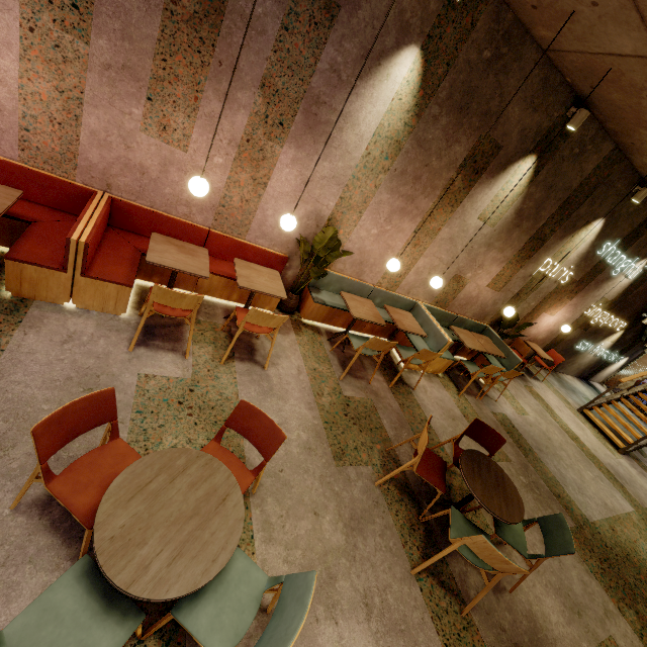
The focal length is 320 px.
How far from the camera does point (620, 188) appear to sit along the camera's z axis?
6.06 metres

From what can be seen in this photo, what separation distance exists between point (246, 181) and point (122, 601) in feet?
13.5

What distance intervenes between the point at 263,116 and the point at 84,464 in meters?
3.80

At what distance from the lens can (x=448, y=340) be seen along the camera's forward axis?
5.70m

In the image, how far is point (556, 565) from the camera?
398 centimetres

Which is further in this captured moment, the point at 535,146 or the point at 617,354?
the point at 617,354

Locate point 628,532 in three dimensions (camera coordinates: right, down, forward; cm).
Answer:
(506, 347, 538)

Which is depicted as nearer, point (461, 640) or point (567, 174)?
point (461, 640)

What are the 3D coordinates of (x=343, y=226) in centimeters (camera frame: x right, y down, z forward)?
(30, -149, 499)

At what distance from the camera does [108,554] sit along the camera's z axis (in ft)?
4.94

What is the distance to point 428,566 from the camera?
3.12 m

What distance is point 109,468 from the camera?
2.04 m

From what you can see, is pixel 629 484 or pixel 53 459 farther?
pixel 629 484

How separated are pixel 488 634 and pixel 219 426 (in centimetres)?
309

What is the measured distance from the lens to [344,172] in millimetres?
4445

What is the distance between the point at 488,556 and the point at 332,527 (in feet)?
4.31

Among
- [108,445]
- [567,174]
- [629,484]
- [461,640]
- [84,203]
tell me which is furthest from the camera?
[629,484]

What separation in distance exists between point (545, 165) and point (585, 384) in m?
9.47

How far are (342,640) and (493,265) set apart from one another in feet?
20.7

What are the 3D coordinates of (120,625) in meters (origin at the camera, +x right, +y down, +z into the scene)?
(-0.98, 1.46, 1.57)

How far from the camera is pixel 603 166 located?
5602mm

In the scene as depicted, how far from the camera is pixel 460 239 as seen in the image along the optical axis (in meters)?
5.80

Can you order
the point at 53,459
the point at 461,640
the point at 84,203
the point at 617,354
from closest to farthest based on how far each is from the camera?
1. the point at 53,459
2. the point at 461,640
3. the point at 84,203
4. the point at 617,354
